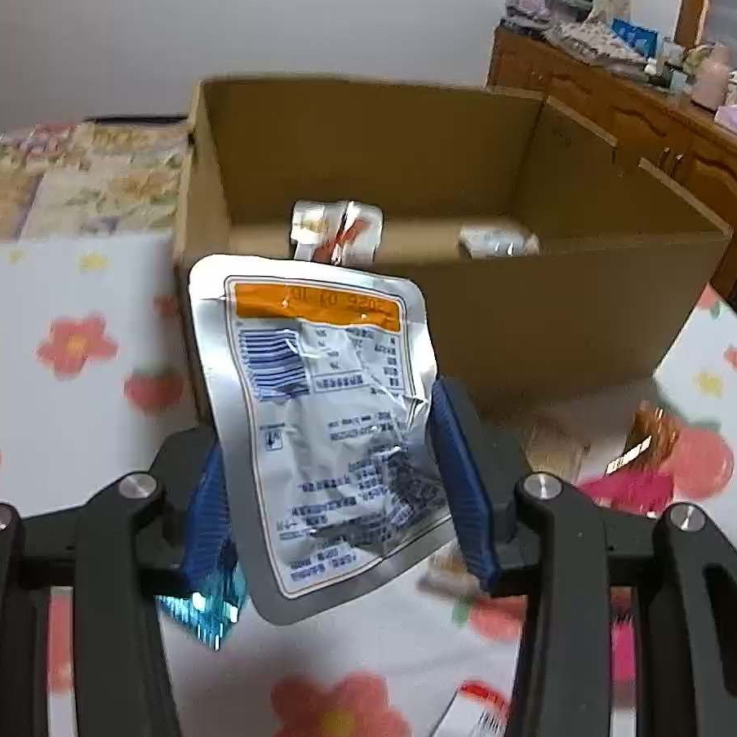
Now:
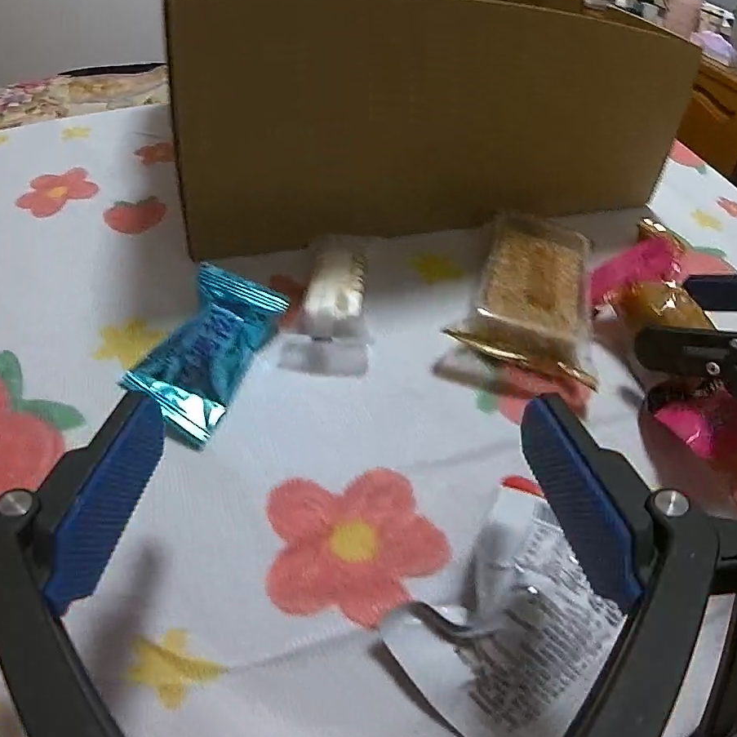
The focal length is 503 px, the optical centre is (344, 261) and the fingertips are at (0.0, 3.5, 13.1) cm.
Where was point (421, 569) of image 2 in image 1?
out of view
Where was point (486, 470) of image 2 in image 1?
[450, 675]
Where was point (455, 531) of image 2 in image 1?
[416, 721]
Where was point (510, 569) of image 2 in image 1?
out of view
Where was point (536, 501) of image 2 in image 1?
[484, 709]
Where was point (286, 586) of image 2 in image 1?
out of view
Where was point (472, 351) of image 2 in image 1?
[455, 565]
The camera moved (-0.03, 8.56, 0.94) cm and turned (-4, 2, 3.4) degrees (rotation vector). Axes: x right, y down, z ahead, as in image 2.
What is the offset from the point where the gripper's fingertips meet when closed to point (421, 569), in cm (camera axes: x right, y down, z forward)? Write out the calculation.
In image 1: out of view, so can't triangulate
Depth by eye ~ 12.7 cm
Right of the camera ~ 2.3 cm
Down from the camera ~ 9.1 cm
Offset = (right, down, depth) - fingertips = (2.3, 9.1, 12.7) - (0.0, 3.5, 13.1) = (2.3, 5.6, -0.4) cm
Would the fingertips close on that exact spot? no
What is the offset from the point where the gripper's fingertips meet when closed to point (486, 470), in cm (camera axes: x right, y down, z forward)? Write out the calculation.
In image 1: (450, 675)
Lens distortion: too large to triangulate
Depth by eye ~ 15.5 cm
Right of the camera ~ 4.8 cm
Down from the camera ~ 7.1 cm
Offset = (right, down, depth) - fingertips = (4.8, 7.1, 15.5) - (0.0, 3.5, 13.1) = (4.8, 3.6, 2.4) cm
Would the fingertips close on that exact spot? no
